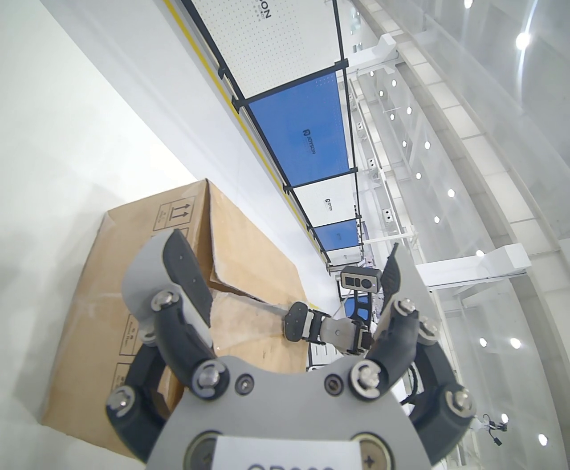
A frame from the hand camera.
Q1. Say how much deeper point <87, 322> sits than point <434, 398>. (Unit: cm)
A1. 13

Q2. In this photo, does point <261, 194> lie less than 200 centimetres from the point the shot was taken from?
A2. no

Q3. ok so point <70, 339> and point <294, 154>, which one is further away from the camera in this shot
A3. point <294, 154>

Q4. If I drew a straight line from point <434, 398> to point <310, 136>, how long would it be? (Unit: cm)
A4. 268

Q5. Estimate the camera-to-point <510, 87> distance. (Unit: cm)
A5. 357

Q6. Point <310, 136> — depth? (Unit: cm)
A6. 245

